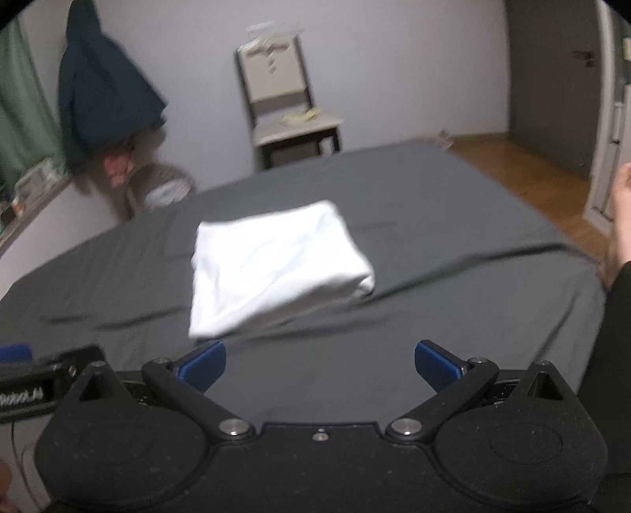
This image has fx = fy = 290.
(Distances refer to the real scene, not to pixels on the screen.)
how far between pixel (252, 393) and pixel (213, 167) 165.0 centimetres
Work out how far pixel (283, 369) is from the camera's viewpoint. 28.9 centimetres
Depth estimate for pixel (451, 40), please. 133.8 centimetres
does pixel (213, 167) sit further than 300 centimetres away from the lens nope
